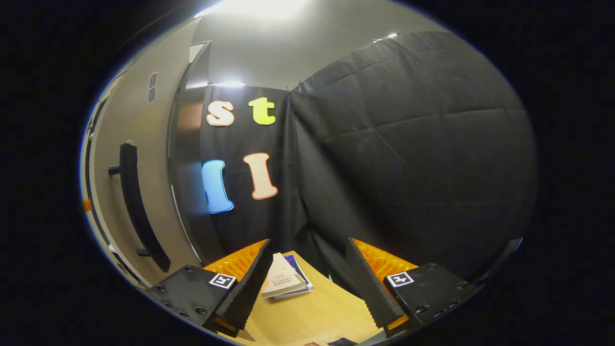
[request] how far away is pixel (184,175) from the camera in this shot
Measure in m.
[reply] approximately 0.278 m
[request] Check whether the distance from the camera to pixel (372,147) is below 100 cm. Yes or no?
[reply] yes
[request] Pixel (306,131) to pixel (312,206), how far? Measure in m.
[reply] approximately 0.541 m
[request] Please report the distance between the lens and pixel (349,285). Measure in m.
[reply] approximately 0.741 m
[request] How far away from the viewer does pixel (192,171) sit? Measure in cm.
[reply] approximately 35.6 cm
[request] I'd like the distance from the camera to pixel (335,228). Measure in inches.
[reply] approximately 32.0 in
